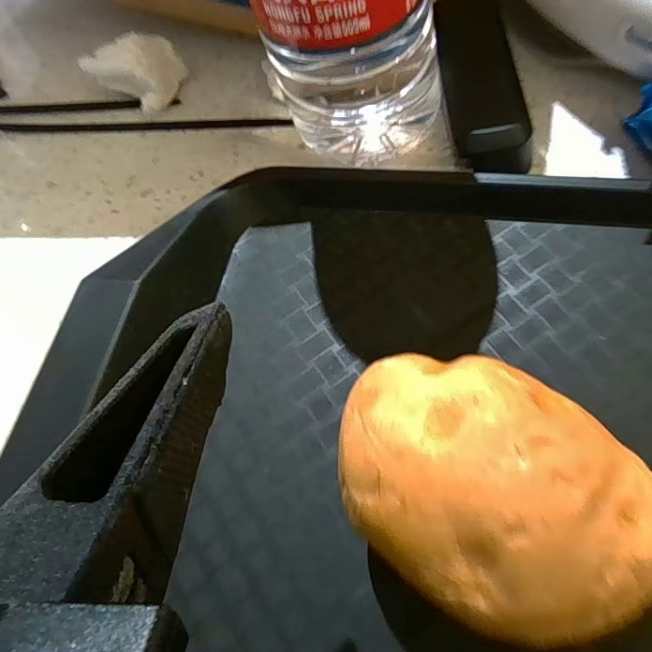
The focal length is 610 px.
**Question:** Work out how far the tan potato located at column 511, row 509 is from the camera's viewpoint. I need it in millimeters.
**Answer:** About 135 millimeters.

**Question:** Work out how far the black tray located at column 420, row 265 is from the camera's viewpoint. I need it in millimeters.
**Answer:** About 241 millimeters.

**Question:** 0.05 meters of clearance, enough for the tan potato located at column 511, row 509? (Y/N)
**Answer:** N.

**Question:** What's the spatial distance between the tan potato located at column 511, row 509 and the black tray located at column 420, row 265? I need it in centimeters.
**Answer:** About 12.6 centimeters.

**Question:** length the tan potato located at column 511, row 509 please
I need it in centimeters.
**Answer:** About 9.0 centimeters.

